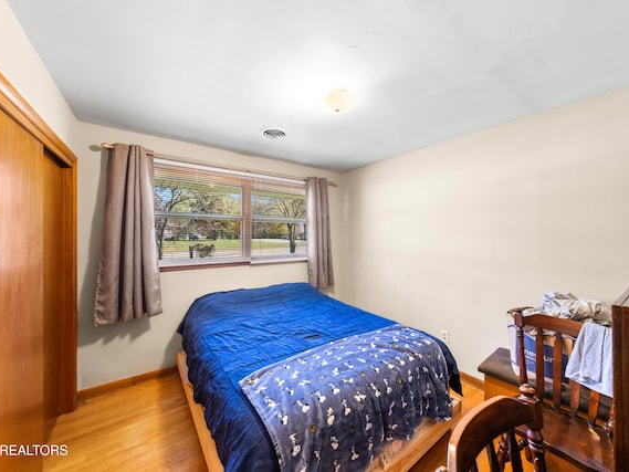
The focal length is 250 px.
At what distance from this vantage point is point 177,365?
98.6 inches

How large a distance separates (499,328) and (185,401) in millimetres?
2660

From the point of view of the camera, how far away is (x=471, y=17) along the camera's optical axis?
3.47 ft

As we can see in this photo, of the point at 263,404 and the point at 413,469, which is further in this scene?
the point at 413,469

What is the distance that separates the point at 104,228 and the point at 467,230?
123 inches

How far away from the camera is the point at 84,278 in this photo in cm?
214

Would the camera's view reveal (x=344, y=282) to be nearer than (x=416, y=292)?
No

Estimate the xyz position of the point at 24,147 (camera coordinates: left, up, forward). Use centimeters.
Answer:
(141, 43, 126)

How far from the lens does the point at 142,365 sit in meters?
2.35

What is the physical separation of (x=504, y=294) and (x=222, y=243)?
2.71 meters

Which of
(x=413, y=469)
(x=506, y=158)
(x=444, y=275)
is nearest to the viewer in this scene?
(x=413, y=469)

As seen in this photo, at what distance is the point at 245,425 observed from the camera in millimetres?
1043

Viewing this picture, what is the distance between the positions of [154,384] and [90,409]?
0.43 meters

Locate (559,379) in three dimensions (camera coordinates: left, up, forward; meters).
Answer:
(-1.19, -0.70, 1.18)

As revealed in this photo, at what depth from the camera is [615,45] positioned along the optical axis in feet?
3.89

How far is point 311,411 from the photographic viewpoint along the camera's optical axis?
3.49 feet

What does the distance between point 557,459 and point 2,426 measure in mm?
2423

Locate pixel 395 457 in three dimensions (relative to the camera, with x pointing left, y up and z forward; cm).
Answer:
(-42, -113, 127)

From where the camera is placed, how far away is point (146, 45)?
1269 mm

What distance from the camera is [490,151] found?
6.96 feet

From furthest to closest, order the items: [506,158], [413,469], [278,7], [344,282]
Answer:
[344,282] → [506,158] → [413,469] → [278,7]

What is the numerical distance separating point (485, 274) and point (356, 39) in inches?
81.1

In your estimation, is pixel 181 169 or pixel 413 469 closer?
pixel 413 469
